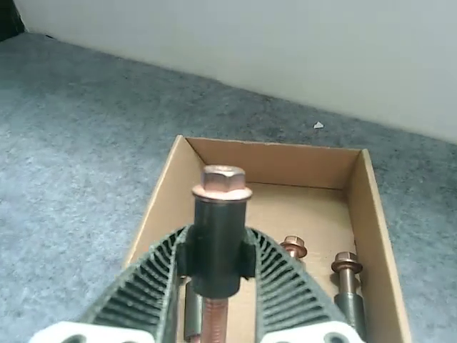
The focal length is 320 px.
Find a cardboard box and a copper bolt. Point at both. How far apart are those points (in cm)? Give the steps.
Cardboard box: at (316, 193), depth ≈ 28.4 cm
Copper bolt: at (294, 244), depth ≈ 22.6 cm
Gap in the image plane ≈ 4.4 cm
Depth gap = 28.4 - 22.6 = 5.8 cm
Distance = sqrt(gap in the image plane^2 + depth gap^2) = sqrt(4.4^2 + 5.8^2) = 7.3 cm
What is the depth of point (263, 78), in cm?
39.7
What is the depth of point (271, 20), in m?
0.344
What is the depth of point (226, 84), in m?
0.431
